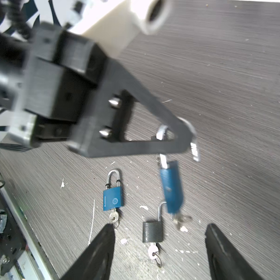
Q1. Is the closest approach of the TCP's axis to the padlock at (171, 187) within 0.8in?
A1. Yes.

